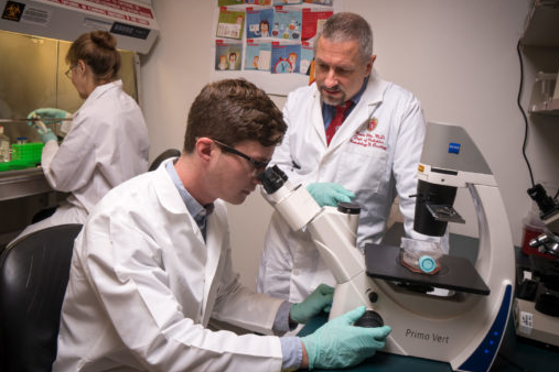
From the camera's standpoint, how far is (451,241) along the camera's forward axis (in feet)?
6.85

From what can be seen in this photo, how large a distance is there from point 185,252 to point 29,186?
182cm

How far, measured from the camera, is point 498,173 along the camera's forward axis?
7.26 ft

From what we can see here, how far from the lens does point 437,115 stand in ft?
7.56

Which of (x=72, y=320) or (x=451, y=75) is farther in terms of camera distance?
(x=451, y=75)

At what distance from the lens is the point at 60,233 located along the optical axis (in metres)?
1.13

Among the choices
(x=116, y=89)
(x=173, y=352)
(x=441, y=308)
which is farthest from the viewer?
(x=116, y=89)

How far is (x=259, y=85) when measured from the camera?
9.10 feet

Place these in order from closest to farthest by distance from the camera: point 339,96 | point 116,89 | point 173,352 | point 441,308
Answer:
point 173,352 → point 441,308 → point 339,96 → point 116,89

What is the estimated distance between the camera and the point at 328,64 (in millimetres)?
1519

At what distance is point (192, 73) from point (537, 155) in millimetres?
2303

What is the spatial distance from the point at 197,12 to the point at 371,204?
2.08m

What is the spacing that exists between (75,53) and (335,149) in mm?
1560

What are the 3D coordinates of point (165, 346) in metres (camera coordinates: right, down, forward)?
(-0.24, 0.33, 0.82)

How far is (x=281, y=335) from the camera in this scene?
50.1 inches

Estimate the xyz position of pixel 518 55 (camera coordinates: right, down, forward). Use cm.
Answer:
(124, -68, 213)

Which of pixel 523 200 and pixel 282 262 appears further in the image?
pixel 523 200

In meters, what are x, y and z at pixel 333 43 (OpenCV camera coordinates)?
(0.20, -0.52, 1.48)

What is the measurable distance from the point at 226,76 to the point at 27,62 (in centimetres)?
137

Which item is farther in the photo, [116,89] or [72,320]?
[116,89]

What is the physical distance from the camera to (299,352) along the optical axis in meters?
0.89

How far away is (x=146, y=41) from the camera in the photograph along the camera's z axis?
3028 millimetres

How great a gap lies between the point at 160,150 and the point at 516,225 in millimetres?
2537
